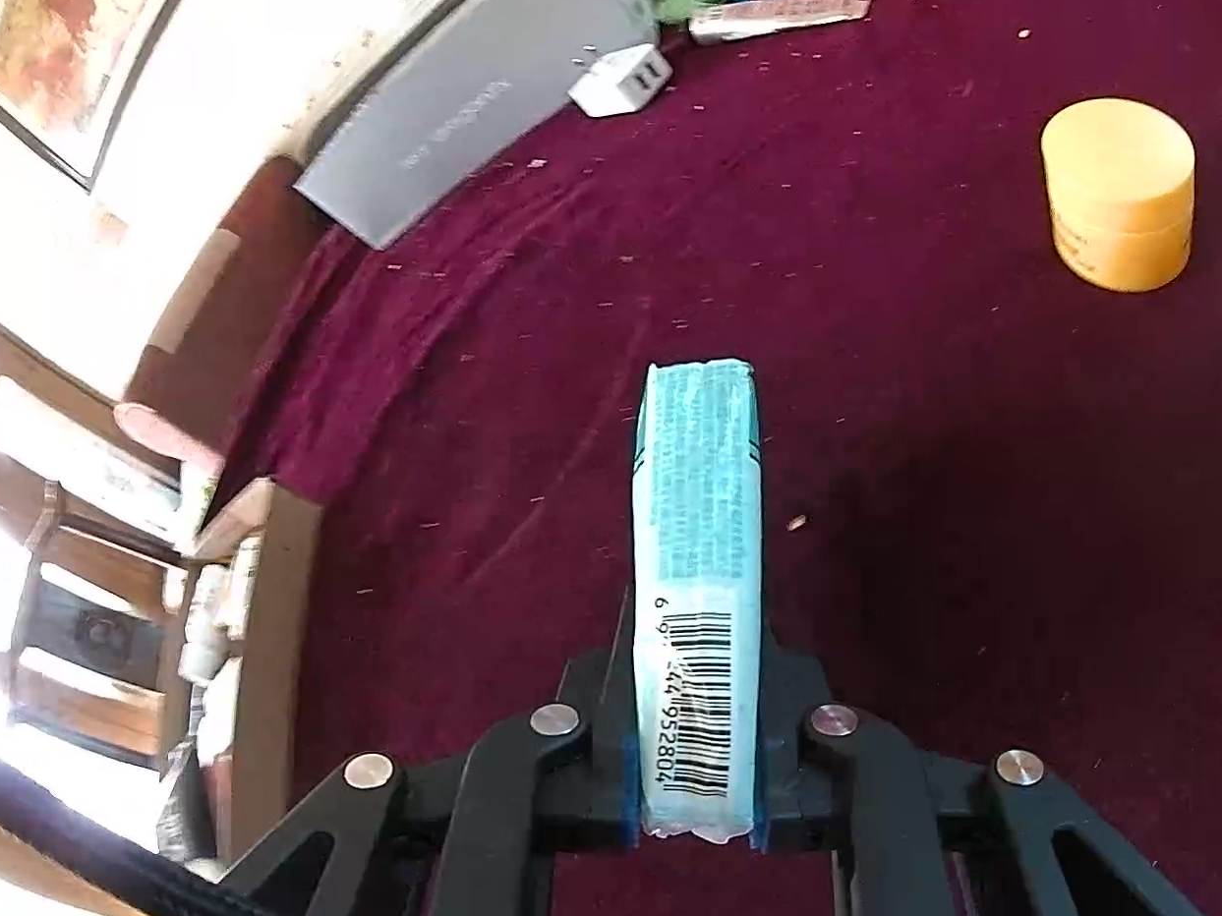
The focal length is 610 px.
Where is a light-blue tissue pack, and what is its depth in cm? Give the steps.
Pixel: (700, 553)
Edge pixels: (633, 602), (762, 602)
Apparent size = 762 - 633 = 129 px
Actual size ~ 1.8 cm
Distance from the camera = focal length * actual size / apparent size = 610 * 1.8 / 129 = 8.5 cm
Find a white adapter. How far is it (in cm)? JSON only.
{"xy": [619, 83], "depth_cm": 28.1}
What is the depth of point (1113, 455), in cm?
10.7
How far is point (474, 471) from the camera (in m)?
0.23
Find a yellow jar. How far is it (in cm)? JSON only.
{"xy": [1120, 204], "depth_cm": 9.7}
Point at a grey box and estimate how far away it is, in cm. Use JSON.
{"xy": [484, 101], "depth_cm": 34.0}
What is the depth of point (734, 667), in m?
0.08
